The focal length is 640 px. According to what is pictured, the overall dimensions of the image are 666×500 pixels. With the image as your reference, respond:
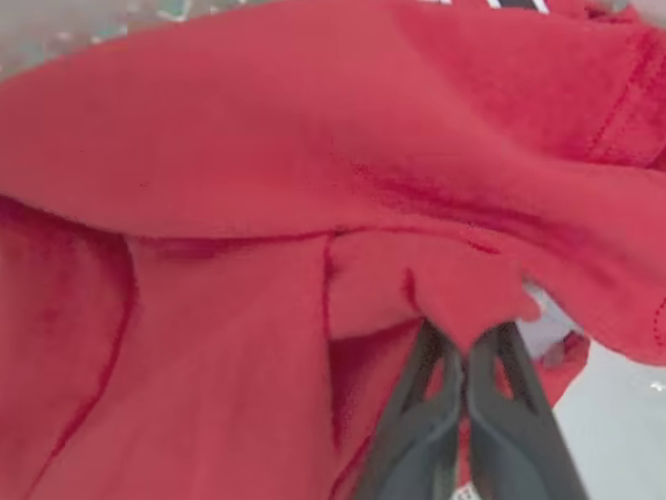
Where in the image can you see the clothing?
(212, 231)

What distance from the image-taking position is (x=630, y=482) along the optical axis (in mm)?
199

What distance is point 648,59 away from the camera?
144 mm

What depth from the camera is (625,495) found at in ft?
0.649

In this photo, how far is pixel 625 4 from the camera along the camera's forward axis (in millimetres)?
160

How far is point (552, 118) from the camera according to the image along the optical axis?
5.67 inches

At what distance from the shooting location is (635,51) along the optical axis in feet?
0.473
